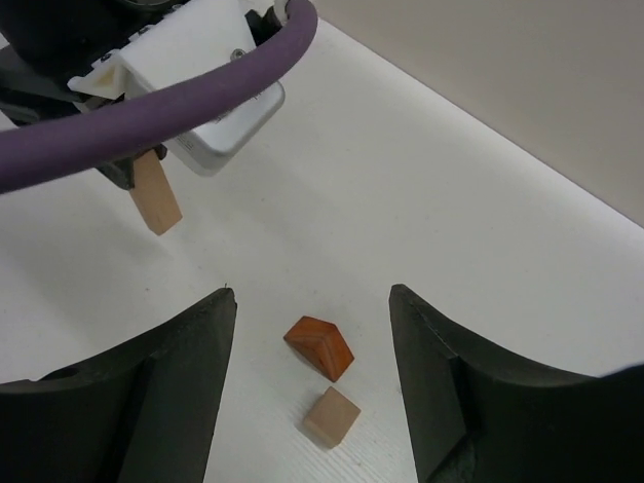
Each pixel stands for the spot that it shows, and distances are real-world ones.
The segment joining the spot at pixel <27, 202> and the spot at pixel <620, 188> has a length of 671 mm.
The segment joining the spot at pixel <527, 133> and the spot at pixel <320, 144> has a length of 287 mm.
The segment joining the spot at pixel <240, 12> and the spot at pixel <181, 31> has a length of 23 mm.
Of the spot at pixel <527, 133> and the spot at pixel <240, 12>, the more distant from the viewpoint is the spot at pixel <527, 133>.
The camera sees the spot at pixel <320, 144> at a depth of 493 mm.
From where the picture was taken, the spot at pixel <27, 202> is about 384 mm away.
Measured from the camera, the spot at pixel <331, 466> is 302 mm away.
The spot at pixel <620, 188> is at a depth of 506 mm.
